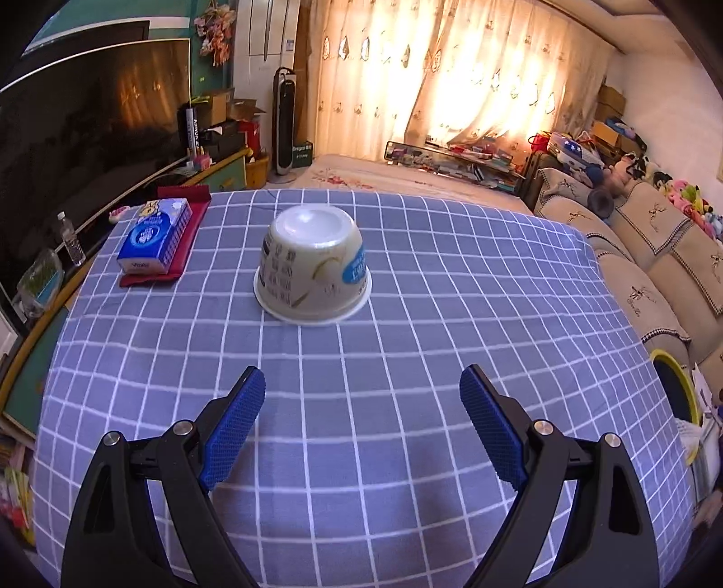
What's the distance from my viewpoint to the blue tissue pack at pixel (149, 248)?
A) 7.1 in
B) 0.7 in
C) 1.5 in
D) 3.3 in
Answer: A
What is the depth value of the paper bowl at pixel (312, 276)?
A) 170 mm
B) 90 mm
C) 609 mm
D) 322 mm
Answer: A
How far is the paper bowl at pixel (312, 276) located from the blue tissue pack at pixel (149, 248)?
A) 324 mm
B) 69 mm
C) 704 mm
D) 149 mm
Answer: D
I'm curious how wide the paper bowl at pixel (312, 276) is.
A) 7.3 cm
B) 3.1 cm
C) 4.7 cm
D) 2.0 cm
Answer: A
